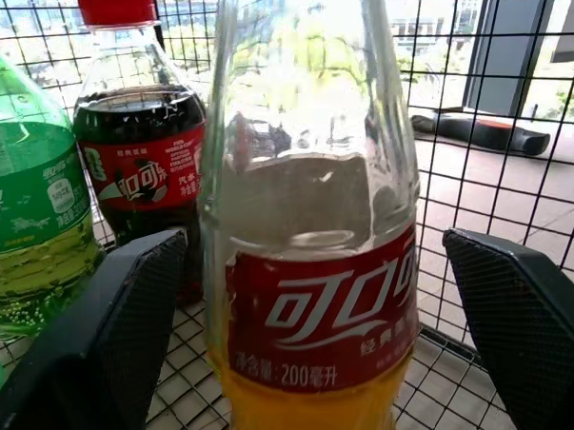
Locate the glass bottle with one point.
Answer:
[311, 273]

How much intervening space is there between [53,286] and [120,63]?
0.105 metres

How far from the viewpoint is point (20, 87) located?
15.0 centimetres

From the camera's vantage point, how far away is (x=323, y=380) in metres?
0.077

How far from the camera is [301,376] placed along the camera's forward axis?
3.03 inches

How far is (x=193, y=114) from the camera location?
0.571ft

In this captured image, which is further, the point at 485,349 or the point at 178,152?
the point at 178,152

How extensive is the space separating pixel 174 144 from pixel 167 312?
10.0 centimetres

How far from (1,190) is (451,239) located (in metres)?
0.160

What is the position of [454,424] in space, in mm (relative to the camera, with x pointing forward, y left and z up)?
(155, -70, -88)

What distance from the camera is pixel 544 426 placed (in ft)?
0.213

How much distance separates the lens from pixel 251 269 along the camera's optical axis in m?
0.074

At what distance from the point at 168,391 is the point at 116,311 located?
130mm

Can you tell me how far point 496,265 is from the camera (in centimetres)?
7.9

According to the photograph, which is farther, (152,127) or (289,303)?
(152,127)

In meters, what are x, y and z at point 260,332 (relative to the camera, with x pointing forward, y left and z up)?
(0.077, 0.005, -0.024)

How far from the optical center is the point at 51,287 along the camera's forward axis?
0.169 m
